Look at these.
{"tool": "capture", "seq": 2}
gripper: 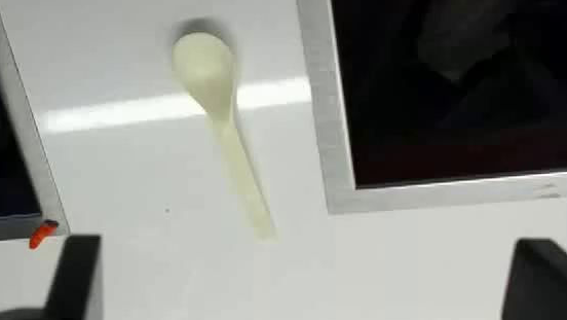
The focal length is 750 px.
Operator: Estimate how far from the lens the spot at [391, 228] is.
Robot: 48.8 centimetres
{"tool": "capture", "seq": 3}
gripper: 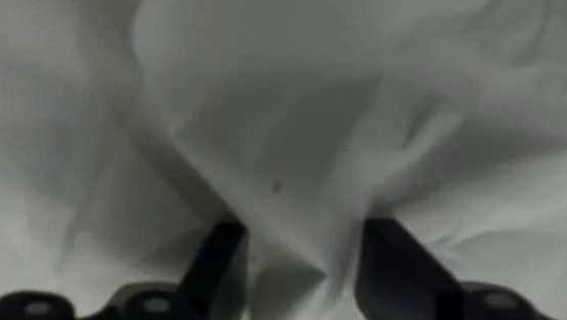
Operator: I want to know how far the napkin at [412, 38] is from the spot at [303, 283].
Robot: 5.6 centimetres
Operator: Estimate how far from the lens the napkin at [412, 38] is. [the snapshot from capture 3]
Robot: 16.1 centimetres
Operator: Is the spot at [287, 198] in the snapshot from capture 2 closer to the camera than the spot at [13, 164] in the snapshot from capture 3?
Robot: No
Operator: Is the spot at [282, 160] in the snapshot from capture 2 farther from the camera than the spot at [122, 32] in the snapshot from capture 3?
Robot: Yes
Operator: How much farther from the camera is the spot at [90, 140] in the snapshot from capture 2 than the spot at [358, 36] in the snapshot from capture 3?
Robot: 32.6 centimetres
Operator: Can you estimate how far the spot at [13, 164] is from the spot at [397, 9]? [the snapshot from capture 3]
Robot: 8.4 centimetres
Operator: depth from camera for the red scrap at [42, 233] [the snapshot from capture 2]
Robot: 50.9 centimetres
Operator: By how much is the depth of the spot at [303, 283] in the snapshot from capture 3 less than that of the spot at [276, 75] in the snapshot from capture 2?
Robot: 28.4 centimetres
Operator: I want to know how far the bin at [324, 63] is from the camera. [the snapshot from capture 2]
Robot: 44.4 centimetres
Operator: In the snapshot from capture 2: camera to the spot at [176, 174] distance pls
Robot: 48.7 centimetres
